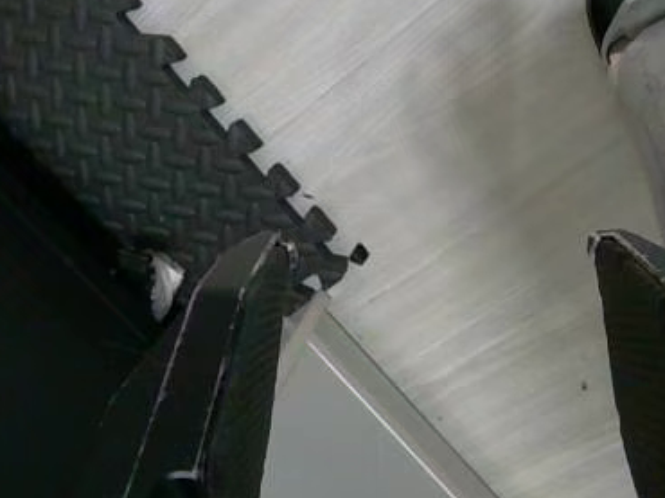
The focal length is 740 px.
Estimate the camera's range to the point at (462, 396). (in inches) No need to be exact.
Roughly 28 in.
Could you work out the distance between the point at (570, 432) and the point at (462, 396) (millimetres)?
Roughly 108 mm.
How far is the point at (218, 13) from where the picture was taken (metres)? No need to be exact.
Roughly 0.61 m.
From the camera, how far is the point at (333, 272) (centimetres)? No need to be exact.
Roughly 68 cm.
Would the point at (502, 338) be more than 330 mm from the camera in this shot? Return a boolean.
True
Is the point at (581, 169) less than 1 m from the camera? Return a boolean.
True
